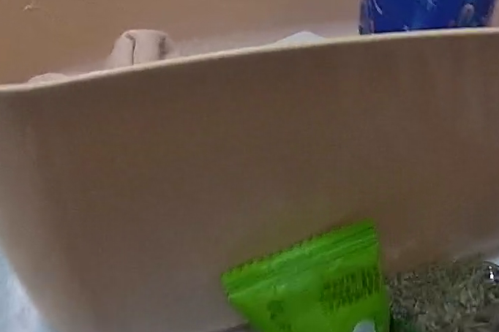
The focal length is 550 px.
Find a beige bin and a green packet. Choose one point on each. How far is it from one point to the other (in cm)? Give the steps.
Beige bin: at (118, 189), depth: about 11.8 cm
Green packet: at (317, 301), depth: about 15.2 cm
Difference in the image plane: about 5.6 cm
Depth difference = 15.2 - 11.8 = 3.4 cm
Distance = sqrt(difference in the image plane^2 + depth difference^2) = sqrt(5.6^2 + 3.4^2) = 6.6 cm
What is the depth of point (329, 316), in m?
0.153
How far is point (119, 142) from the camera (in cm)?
10.8
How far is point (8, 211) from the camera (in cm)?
12.5
